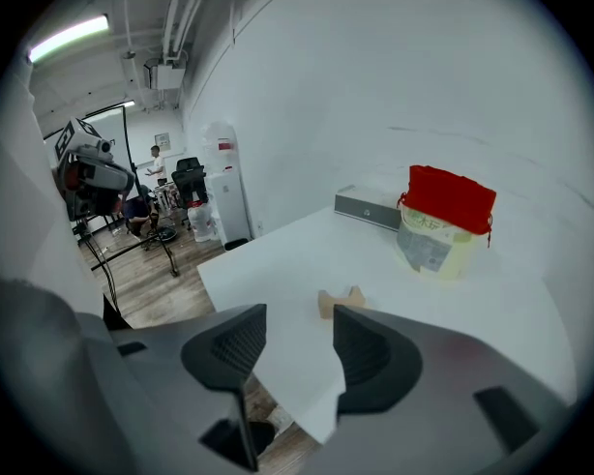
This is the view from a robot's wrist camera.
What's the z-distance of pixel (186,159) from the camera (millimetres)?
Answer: Roughly 1480 millimetres.
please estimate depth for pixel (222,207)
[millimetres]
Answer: Roughly 1224 millimetres.
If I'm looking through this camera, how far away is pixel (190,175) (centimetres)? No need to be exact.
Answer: Its depth is about 157 centimetres.
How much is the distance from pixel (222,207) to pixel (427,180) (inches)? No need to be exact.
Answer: Approximately 54 inches.
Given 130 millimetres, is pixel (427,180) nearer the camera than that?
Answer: no
